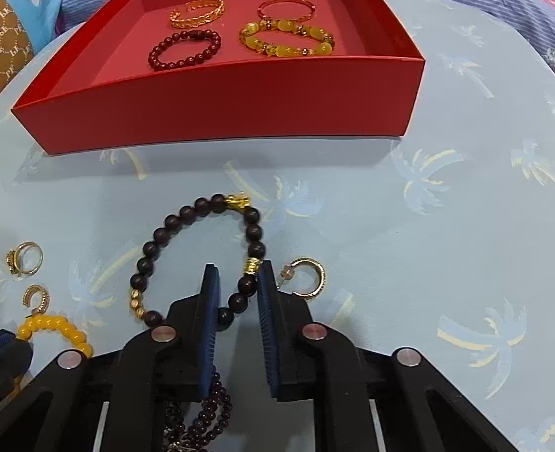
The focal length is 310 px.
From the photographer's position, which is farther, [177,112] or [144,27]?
[144,27]

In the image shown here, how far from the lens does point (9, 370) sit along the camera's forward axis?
92 mm

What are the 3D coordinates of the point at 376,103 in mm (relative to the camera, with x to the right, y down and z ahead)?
(50, -58, 136)

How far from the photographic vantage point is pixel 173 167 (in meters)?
0.16

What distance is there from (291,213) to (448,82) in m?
0.16

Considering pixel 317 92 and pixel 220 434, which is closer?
pixel 220 434

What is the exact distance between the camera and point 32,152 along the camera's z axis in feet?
0.59

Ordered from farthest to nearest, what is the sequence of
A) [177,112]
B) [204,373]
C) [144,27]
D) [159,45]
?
[144,27]
[159,45]
[177,112]
[204,373]

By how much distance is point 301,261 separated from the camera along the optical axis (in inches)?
5.08

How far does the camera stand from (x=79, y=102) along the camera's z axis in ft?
0.43

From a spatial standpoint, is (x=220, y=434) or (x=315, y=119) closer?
(x=220, y=434)

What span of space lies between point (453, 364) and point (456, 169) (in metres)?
0.10

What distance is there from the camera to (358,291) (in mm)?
123

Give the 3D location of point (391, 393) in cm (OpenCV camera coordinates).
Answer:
(3.0, 4.3, 6.6)

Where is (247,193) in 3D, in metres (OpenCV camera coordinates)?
(-0.014, -0.015, 0.148)

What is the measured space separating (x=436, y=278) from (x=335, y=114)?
0.09m

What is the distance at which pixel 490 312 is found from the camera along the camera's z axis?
0.365ft

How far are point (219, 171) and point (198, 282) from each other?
0.192 feet

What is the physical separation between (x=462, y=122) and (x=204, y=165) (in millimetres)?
160

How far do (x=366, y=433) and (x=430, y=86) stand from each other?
0.674 ft

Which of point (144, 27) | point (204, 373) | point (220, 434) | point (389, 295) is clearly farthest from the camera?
point (144, 27)

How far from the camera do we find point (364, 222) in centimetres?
13.7

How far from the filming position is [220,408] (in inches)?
4.06
